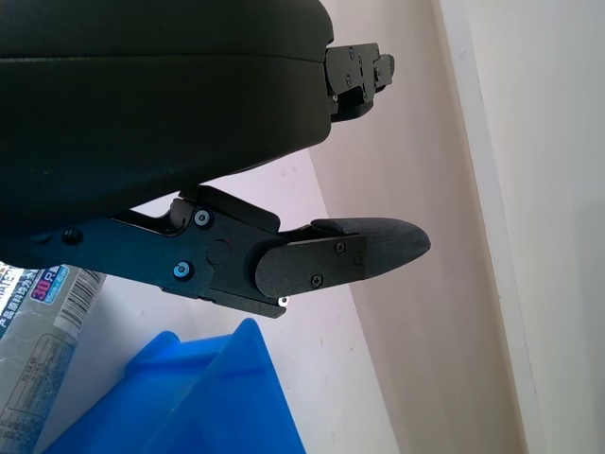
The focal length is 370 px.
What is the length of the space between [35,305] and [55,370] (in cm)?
2.0

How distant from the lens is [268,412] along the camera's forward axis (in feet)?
0.761

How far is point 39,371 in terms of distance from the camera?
9.9cm

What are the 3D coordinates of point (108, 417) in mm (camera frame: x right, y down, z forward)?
(-93, 93, 176)

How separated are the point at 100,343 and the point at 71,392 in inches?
1.02

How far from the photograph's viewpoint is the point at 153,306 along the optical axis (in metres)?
0.234

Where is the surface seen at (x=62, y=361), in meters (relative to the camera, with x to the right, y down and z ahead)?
(-0.072, 0.042, 0.110)

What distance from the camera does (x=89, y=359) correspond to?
0.192 meters

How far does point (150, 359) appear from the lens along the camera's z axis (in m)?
0.209

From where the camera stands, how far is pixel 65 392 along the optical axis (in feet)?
0.589

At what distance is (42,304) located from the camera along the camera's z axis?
0.105 metres

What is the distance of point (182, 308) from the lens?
0.257m

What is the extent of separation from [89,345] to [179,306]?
0.223ft

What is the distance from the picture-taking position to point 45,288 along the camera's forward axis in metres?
0.109

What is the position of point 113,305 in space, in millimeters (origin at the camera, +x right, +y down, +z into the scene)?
(-106, 47, 208)
